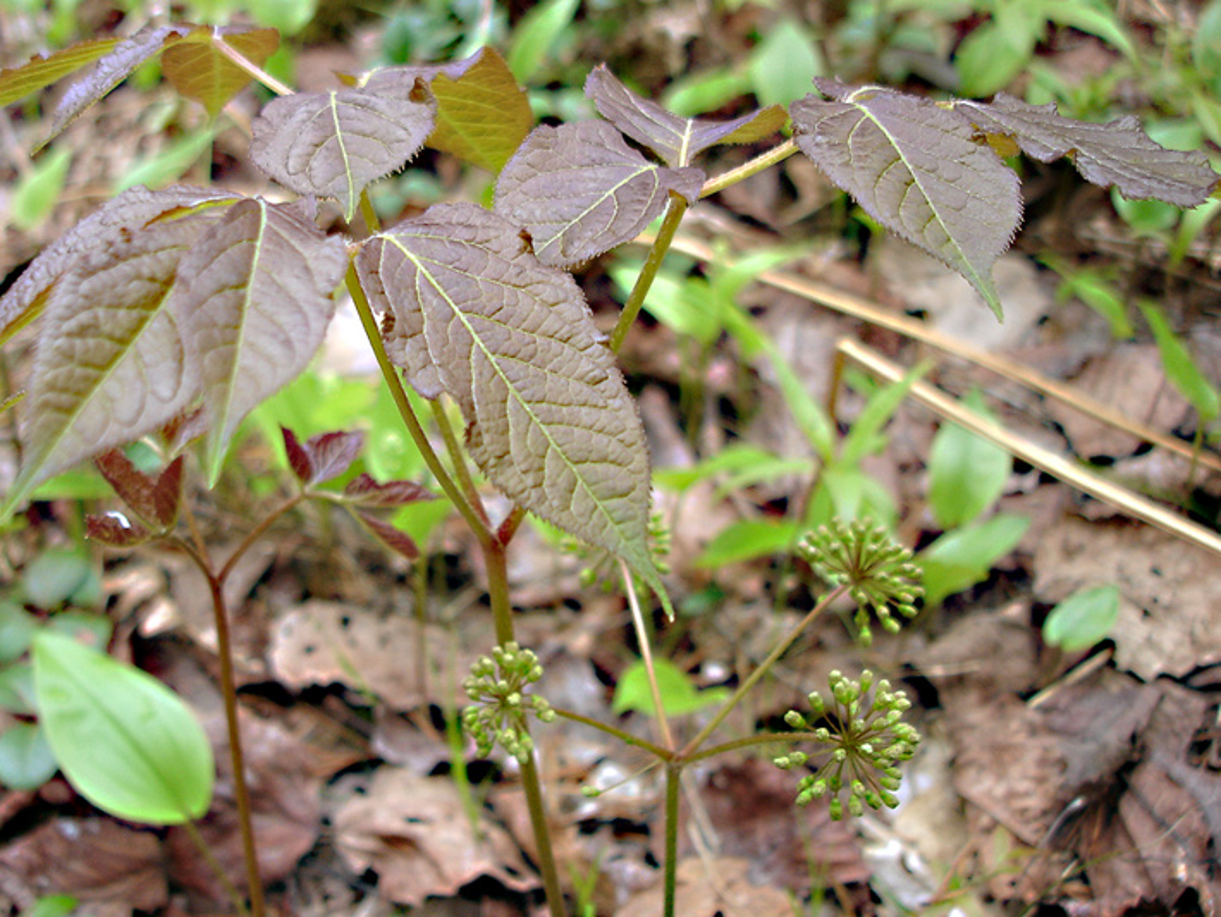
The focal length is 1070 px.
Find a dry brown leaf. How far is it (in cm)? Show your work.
Pixel: (420, 838)
Edges: (339, 807), (537, 881)
Apparent span = √((537 − 339)² + (881 − 807)²) = 211 px
Actual span ≈ 6.2 cm
Depth = focal length × actual span ÷ apparent span = 1070 × 6.2 ÷ 211 = 31.4 cm
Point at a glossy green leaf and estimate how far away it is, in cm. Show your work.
Pixel: (121, 735)
Edges: (35, 639), (200, 816)
Apparent span = √((200 − 35)² + (816 − 639)²) = 242 px
Actual span ≈ 6.4 cm
Depth = focal length × actual span ÷ apparent span = 1070 × 6.4 ÷ 242 = 28.3 cm
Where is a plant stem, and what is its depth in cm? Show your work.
Pixel: (528, 766)
Edges: (490, 542), (556, 914)
Apparent span = √((556 − 490)² + (914 − 542)²) = 378 px
Actual span ≈ 7.8 cm
Depth = focal length × actual span ÷ apparent span = 1070 × 7.8 ÷ 378 = 22.1 cm
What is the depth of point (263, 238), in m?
0.160
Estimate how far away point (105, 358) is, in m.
0.151
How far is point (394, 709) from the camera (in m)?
0.357
